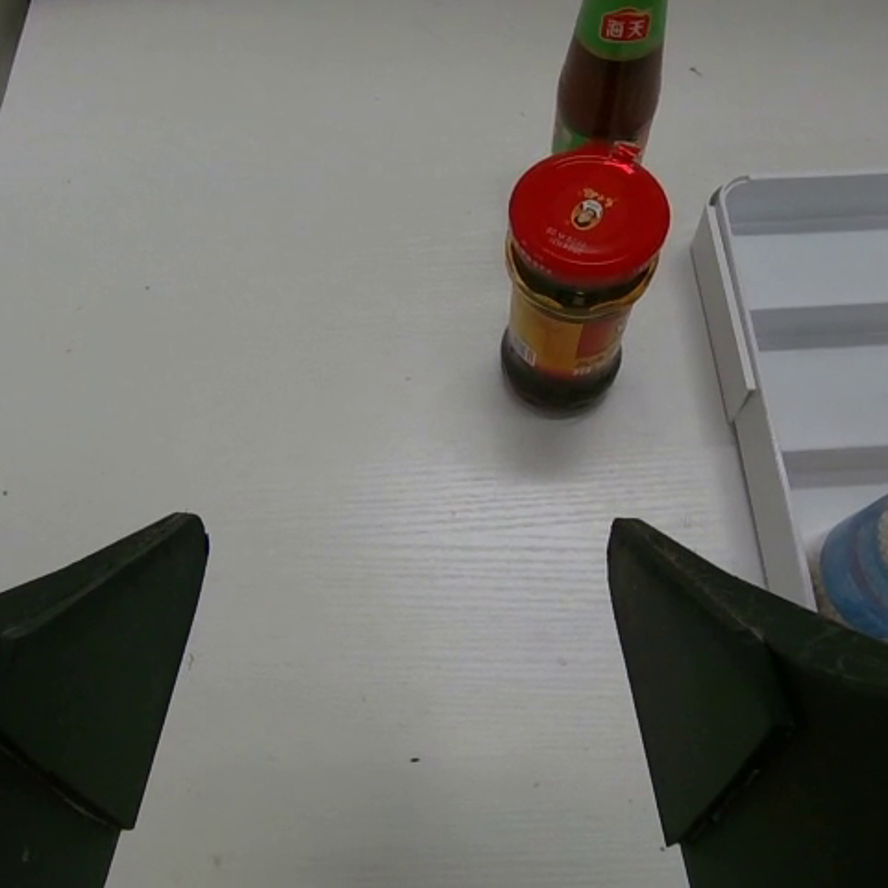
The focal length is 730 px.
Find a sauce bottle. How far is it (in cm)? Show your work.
Position in the image: (609, 87)
Edge pixels: (563, 72), (659, 81)
Size in pixels = sqrt((659 - 563)^2 + (81 - 72)^2) = 96 px
Actual size ≈ 4.7 cm
Depth = focal length * actual size / size in pixels = 730 * 4.7 / 96 = 35.7 cm
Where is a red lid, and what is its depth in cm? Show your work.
Position in the image: (587, 211)
Edge pixels: (509, 215), (668, 215)
Size in pixels = 668 - 509 = 159 px
Actual size ≈ 6.4 cm
Depth = focal length * actual size / size in pixels = 730 * 6.4 / 159 = 29.4 cm
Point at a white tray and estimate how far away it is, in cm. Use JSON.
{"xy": [868, 296], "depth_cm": 41.4}
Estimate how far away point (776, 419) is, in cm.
39.0
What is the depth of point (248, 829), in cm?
33.8
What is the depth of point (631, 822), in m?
0.33
